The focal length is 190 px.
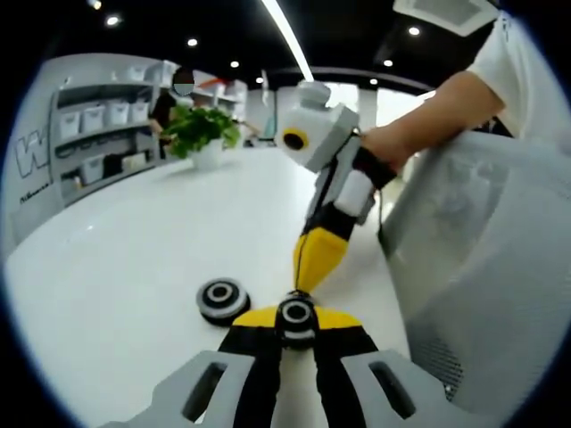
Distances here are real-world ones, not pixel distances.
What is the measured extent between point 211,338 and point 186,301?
0.05 metres

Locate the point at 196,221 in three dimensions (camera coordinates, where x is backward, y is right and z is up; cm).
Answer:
(-29.5, -16.2, -0.5)

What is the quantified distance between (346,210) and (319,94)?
4.44 inches

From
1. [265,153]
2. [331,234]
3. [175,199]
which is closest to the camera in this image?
[331,234]

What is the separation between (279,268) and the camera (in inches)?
7.77

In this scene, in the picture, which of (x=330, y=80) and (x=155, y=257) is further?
(x=330, y=80)

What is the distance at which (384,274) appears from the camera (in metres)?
0.18

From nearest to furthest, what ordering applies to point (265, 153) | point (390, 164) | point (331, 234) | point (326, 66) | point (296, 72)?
point (331, 234), point (390, 164), point (265, 153), point (326, 66), point (296, 72)

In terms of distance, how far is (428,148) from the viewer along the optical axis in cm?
20.6

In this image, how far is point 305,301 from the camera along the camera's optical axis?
0.13 m

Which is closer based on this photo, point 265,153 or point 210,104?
point 265,153

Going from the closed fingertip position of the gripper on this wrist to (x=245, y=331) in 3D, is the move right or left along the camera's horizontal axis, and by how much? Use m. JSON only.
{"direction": "left", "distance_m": 0.025}

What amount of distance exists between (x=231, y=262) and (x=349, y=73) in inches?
206.34

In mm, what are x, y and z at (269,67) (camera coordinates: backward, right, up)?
(-3643, -553, 3823)

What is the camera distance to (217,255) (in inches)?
8.43

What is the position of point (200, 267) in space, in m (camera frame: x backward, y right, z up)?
(-0.192, -0.103, -0.055)

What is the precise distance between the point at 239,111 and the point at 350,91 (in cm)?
297.2

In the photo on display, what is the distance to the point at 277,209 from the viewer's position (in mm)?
346

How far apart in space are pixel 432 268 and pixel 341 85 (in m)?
5.51

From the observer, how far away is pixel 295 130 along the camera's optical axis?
0.541 feet

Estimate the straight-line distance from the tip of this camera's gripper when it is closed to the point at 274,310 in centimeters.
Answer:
2.2

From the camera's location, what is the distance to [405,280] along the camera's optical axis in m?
0.20

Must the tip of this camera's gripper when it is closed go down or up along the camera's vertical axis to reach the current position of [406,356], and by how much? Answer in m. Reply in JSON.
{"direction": "down", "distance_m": 0.045}

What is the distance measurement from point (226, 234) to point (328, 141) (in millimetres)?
187

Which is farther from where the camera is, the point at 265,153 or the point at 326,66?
the point at 326,66

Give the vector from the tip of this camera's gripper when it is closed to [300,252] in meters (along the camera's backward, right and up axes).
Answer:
(-0.031, 0.003, 0.032)

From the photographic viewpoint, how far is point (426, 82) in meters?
2.84
